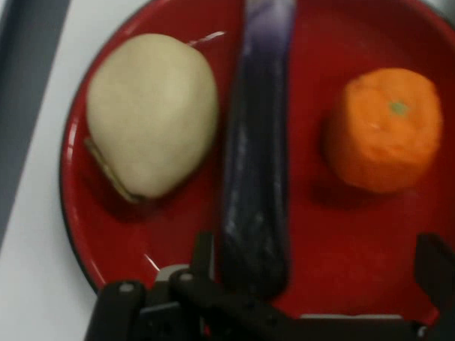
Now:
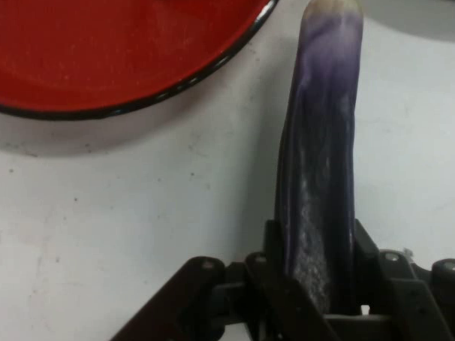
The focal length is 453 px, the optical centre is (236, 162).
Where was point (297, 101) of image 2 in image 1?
moved
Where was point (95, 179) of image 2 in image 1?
out of view
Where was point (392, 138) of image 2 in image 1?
out of view
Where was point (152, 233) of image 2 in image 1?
out of view
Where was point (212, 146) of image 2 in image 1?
out of view
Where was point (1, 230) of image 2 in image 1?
out of view
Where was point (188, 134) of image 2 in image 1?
out of view
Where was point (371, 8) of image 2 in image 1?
out of view
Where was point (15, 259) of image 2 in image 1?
out of view
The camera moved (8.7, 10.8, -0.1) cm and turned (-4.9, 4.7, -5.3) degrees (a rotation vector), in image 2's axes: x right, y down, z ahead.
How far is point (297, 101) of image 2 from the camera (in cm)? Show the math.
Same point in image 1: it moved, so can't triangulate
Depth ≈ 17.6 cm
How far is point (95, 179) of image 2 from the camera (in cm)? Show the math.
Same point in image 1: out of view, so can't triangulate
Depth ≈ 25.3 cm
